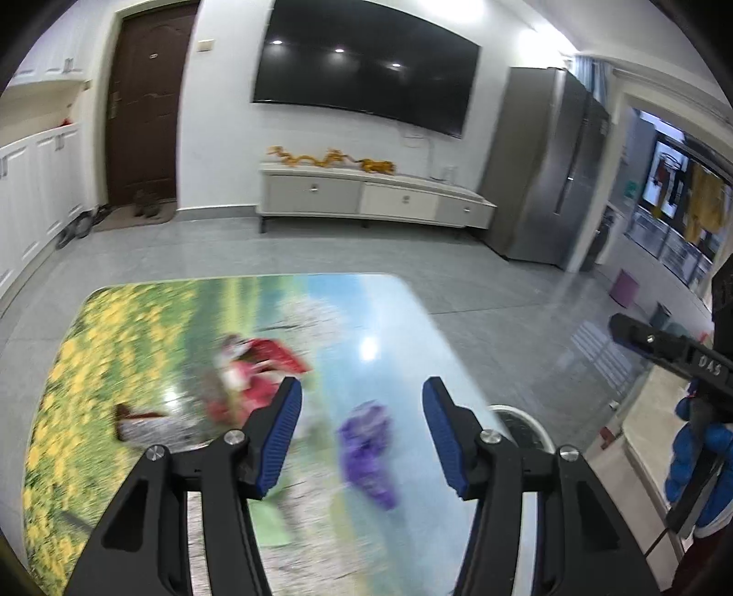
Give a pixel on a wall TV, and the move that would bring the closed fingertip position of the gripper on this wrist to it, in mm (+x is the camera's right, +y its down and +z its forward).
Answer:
(367, 69), offset (29, -1597, 1213)

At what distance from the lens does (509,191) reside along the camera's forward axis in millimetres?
1938

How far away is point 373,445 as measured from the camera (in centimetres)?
22.4

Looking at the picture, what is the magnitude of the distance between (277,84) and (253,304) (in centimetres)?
165.2

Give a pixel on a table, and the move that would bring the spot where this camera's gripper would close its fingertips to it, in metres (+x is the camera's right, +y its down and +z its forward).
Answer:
(138, 367), offset (-0.271, 0.036, 0.124)

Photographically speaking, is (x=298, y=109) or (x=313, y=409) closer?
(x=313, y=409)

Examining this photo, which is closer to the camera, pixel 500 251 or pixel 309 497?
pixel 309 497

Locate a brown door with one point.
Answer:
(142,110)

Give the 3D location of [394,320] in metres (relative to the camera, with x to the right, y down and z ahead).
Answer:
(0.048, 0.017, 0.418)

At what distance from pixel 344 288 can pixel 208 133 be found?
1.714m

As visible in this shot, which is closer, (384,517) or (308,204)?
(384,517)

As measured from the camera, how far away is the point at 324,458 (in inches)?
9.29

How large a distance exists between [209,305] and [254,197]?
65.82 inches

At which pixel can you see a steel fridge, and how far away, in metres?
[550, 161], 1.568 metres

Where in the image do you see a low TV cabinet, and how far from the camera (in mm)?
(367, 197), 1745 mm

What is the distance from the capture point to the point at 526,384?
1009 mm

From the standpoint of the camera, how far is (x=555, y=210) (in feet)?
6.213

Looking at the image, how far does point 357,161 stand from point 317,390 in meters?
1.826

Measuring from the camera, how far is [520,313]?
1.474m

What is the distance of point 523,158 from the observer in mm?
1721

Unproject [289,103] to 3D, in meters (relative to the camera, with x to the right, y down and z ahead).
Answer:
(-0.459, -1.280, 1.373)

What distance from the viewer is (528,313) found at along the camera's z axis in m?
1.496

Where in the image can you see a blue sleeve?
(680, 457)
